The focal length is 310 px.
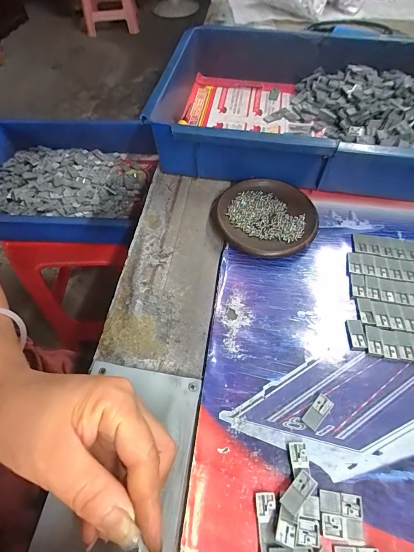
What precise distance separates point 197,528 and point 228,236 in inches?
9.72

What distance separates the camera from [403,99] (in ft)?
1.406

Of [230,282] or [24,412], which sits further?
[230,282]

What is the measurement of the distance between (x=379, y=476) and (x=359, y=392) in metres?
0.060

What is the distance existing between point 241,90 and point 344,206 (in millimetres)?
270

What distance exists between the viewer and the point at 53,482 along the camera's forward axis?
15.7 cm

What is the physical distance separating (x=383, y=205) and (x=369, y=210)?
2.2cm

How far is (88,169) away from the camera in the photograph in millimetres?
641

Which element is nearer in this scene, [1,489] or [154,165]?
[1,489]

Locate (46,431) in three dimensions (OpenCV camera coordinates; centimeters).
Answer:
(-8.2, 8.0, 16.2)

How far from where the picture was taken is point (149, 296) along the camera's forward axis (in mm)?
317

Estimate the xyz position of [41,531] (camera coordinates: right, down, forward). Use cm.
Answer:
(-10.9, 16.8, 20.7)

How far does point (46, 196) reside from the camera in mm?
597

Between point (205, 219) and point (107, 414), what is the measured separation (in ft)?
0.821

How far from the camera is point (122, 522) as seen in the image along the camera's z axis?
6.16 inches

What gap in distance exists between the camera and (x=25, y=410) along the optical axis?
0.168 meters

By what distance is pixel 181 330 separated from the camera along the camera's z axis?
0.297 metres

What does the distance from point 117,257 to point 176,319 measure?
1.149ft

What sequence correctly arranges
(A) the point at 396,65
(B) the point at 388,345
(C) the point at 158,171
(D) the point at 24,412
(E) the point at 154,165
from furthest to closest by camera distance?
(E) the point at 154,165
(A) the point at 396,65
(C) the point at 158,171
(B) the point at 388,345
(D) the point at 24,412

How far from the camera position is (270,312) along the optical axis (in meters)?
0.306

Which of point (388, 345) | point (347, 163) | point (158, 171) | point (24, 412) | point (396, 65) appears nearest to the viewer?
point (24, 412)

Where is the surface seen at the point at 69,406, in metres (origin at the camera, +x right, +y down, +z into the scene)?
(-0.075, 0.071, 0.172)
